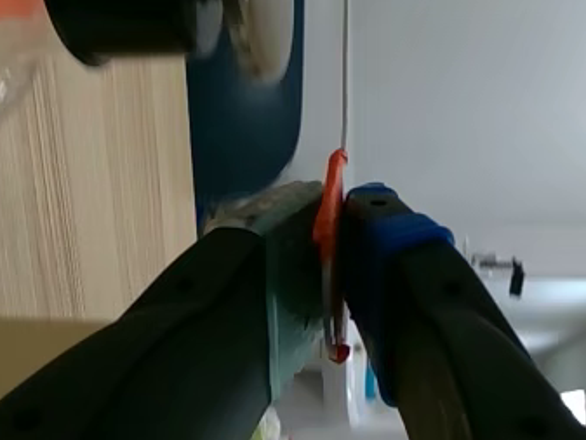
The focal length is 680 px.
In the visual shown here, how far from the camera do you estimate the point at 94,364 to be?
76mm

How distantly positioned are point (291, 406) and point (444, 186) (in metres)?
0.920

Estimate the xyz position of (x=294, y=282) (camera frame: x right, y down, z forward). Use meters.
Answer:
(0.001, 0.010, 0.112)

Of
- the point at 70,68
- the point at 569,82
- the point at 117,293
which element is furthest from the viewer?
the point at 569,82

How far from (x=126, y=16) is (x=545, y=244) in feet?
8.639

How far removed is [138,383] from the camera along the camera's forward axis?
74 mm

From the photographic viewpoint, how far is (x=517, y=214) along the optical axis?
2483 mm

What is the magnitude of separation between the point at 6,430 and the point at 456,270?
0.057 metres

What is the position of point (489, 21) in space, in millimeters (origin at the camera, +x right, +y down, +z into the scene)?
(434, -441, 1446)

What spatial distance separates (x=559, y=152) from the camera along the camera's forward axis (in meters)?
1.973

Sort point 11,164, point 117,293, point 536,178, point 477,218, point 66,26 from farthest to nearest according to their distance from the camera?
point 477,218, point 536,178, point 117,293, point 11,164, point 66,26

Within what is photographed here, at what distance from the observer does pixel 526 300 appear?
2715 mm

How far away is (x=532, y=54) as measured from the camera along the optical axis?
1537 millimetres

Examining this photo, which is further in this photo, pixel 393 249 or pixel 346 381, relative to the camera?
pixel 346 381

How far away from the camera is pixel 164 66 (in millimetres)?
492

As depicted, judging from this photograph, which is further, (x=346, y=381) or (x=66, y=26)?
(x=346, y=381)

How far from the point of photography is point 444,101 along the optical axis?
70.35 inches

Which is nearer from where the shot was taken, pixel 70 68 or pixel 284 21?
pixel 284 21

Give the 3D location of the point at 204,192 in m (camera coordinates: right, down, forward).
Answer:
(-0.076, -0.025, 0.619)

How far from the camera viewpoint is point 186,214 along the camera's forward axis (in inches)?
21.65

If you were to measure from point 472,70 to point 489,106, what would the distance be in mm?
189

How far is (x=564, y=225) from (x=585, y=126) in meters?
0.809

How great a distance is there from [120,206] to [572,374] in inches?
115.34
